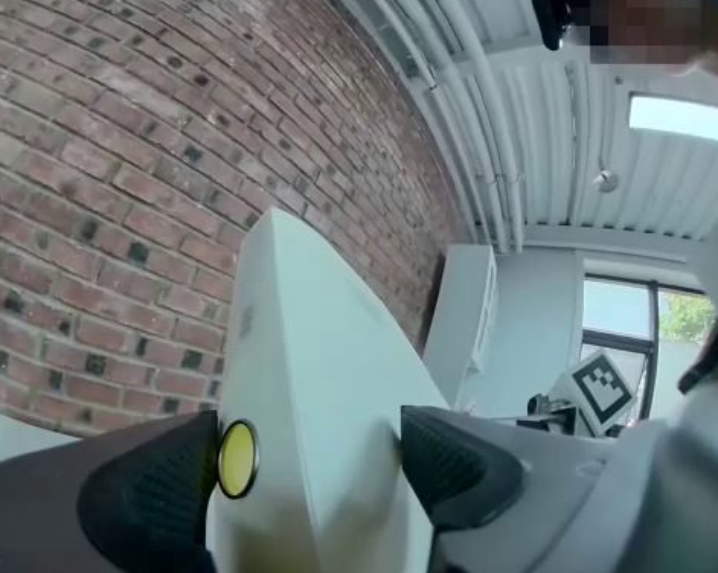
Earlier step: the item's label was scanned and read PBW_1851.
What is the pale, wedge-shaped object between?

The two dark gripper fingers

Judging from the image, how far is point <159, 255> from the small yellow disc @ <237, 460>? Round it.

A string stretched from point <159, 255> to the small yellow disc @ <237, 460> would measure 18 inches.

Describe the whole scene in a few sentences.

Two dark gripper fingers are on either side of a pale, wedge-shaped object with a yellow disc near its left edge. A brick wall rises behind it on the left, and a white ceiling with pipes runs above. On the right are a window and a white block with a black-and-white square marker.

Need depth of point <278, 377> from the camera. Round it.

In camera coordinates, point <278, 377> has a depth of 3 inches.

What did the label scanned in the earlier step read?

The scanned label read PBW_1851.

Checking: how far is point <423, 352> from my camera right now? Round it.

As far as I can tell, point <423, 352> is 56 inches from the camera.

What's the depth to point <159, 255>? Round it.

Seen from the camera, point <159, 255> lies at a depth of 14 inches.

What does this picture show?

A gripper's two dark fingers are around a pale object in a room with a brick wall and a white ceiling.

